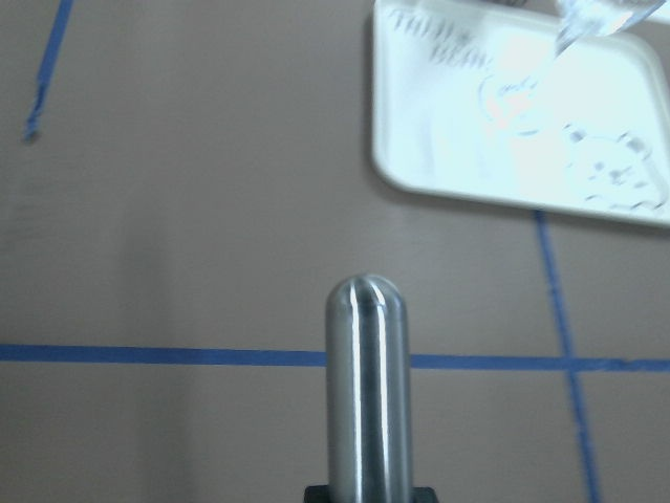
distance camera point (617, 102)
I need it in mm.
503 mm
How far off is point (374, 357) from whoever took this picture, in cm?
11.5 cm
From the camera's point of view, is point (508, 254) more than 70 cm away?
no
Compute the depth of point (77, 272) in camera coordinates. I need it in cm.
32.7 cm
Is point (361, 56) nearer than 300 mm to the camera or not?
no
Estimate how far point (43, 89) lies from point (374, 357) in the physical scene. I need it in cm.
37.9 cm
